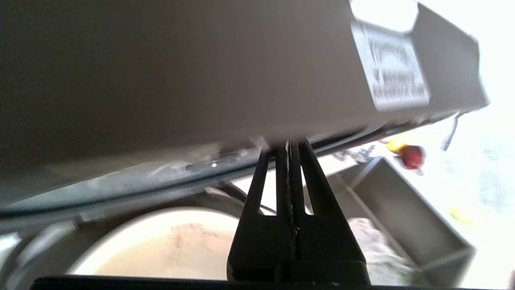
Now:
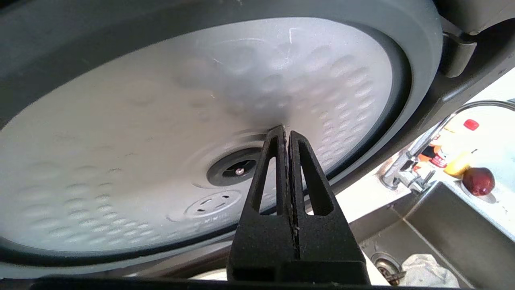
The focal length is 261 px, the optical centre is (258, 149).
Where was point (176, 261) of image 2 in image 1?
[131, 205]
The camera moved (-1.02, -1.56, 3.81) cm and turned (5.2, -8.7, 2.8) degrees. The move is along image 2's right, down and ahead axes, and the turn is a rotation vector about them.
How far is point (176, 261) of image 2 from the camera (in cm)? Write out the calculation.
Match in image 1: (131, 205)
Lens distortion: small
With the camera's turn undone = (131, 205) rotated by (-5.2, 8.7, -2.8) degrees = (178, 231)
Disparity in y = 231 − 261 = -30 px
Pixels from centre = 231 − 149 = 82 px
Depth = (focal length × move down − pixels from centre × move ahead) ÷ disparity = (261 × (-1.56) − 82 × 3.81) ÷ (-30) = (-407.16 − 312.42) ÷ (-30) = -719.58 ÷ (-30) = 24.0 cm
